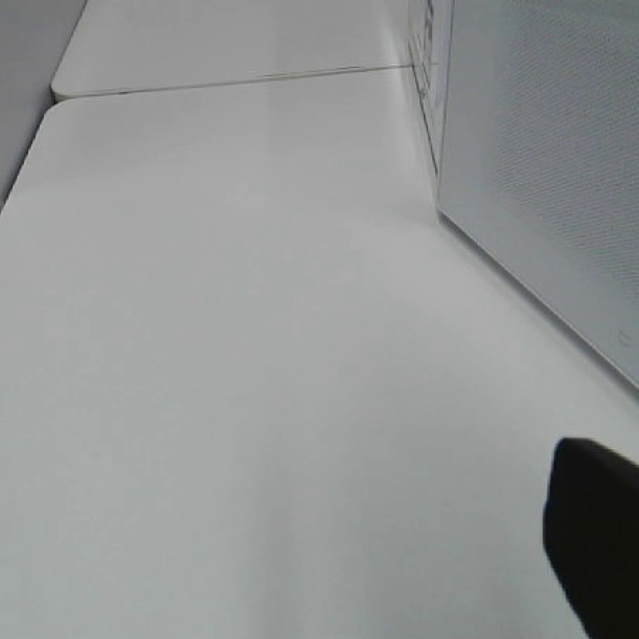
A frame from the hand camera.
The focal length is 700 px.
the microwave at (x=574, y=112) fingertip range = 31.6cm
